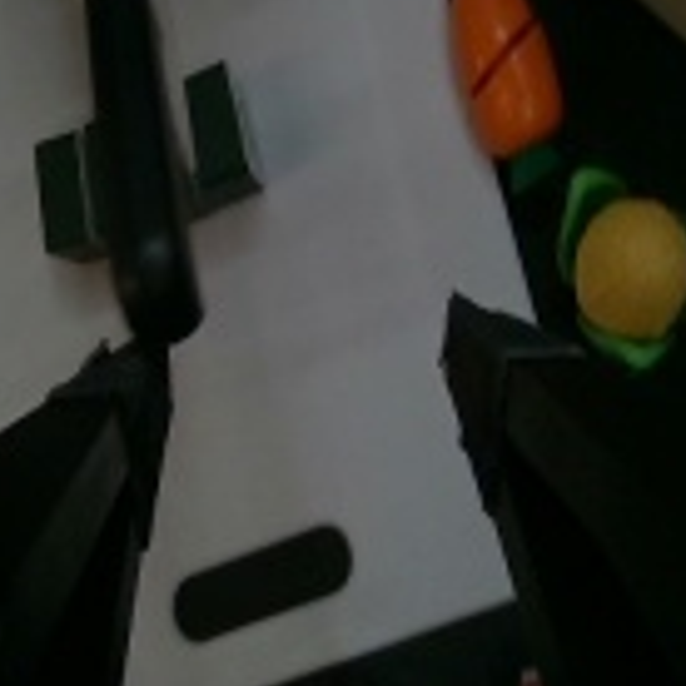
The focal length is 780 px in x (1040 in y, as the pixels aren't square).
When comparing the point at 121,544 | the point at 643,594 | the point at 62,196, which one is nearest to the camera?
the point at 643,594

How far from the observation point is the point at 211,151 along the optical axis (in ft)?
1.013

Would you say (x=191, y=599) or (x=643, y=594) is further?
(x=191, y=599)

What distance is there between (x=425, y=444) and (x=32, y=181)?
0.204 metres

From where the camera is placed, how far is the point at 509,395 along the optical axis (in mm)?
120

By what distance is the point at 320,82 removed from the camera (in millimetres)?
347

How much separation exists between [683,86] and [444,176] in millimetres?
102

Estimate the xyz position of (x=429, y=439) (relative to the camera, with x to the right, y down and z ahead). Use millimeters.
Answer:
(36, 30, 341)

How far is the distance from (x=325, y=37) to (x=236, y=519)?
16.6 cm

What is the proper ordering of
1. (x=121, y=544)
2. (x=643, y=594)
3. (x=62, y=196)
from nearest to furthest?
1. (x=643, y=594)
2. (x=121, y=544)
3. (x=62, y=196)

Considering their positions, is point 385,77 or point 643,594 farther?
point 385,77

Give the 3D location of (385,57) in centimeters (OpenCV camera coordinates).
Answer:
(1.9, -9.6, 34.5)

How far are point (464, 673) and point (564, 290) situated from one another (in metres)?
0.127

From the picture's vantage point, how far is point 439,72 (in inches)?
13.49

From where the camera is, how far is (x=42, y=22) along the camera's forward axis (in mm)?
360

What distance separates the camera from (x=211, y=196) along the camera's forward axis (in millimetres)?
327

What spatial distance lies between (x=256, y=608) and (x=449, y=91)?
0.189m

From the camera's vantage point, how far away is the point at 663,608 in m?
0.085

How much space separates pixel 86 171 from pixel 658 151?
0.240 meters

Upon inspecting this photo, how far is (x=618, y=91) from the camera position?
337 millimetres

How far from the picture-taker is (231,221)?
350mm

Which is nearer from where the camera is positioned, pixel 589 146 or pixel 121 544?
pixel 121 544

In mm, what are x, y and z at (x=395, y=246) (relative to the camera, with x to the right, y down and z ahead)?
(22, -32, 343)
